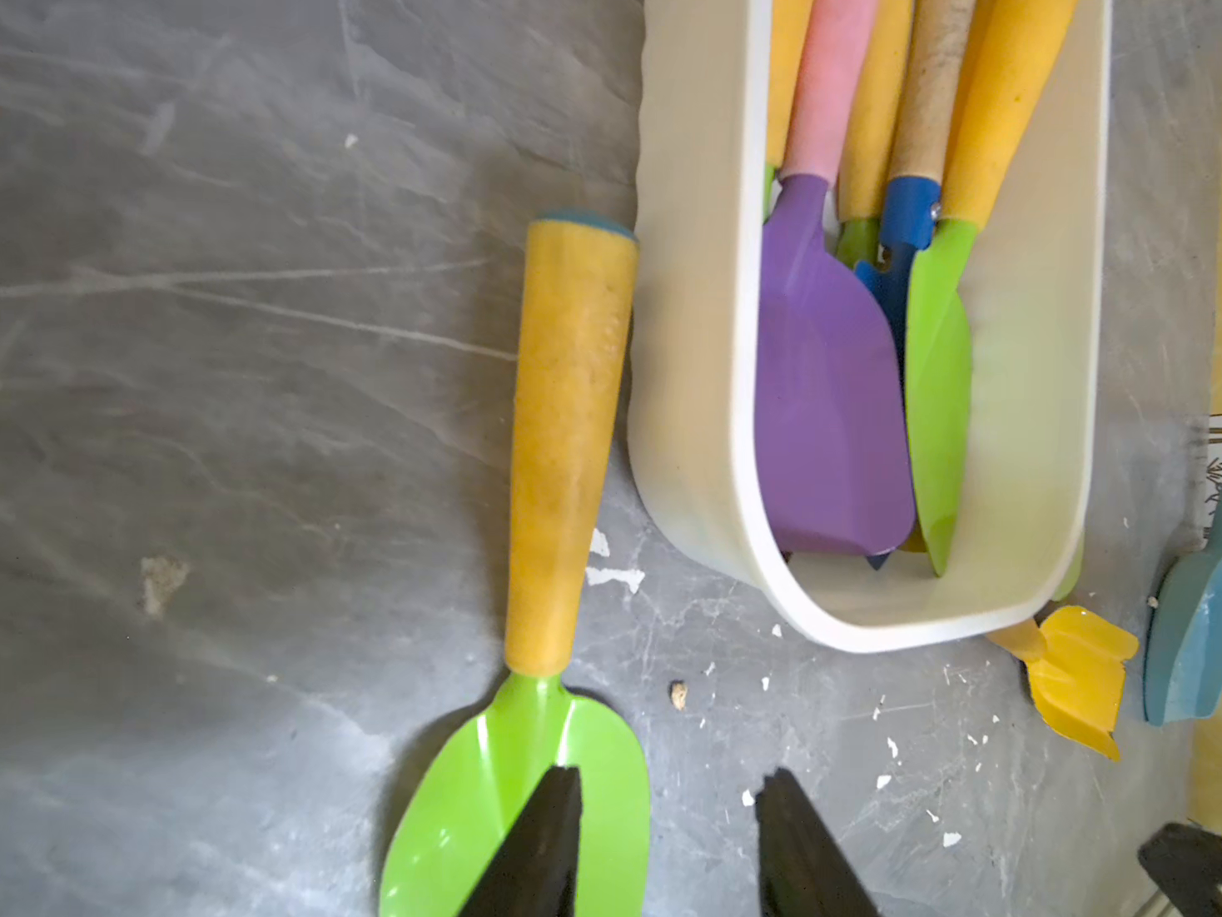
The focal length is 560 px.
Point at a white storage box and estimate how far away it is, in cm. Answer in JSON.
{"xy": [1030, 288], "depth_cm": 20.7}
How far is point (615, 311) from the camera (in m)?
0.12
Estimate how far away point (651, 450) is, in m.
0.14
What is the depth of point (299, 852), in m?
0.12
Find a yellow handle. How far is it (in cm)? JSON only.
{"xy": [580, 251], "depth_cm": 11.6}
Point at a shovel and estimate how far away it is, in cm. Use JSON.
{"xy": [541, 730], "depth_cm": 14.5}
